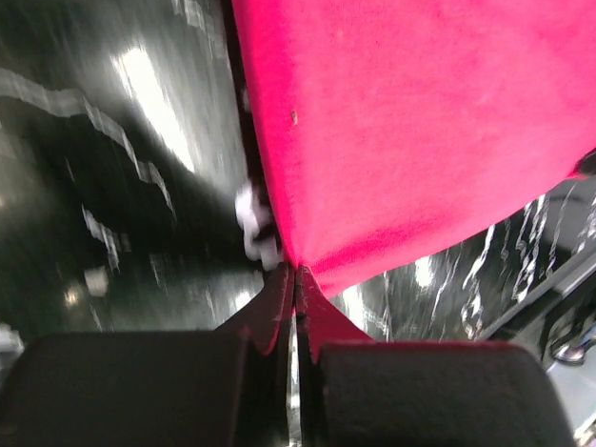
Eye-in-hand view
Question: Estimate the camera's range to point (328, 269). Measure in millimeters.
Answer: 159

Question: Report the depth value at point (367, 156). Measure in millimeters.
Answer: 150

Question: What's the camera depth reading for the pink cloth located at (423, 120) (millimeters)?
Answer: 156

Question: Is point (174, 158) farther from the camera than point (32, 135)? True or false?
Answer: true

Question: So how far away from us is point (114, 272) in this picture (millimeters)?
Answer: 119

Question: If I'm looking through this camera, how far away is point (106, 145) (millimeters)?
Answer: 104

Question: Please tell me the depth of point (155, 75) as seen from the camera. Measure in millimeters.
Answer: 104

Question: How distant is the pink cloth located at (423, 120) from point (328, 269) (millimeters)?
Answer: 74

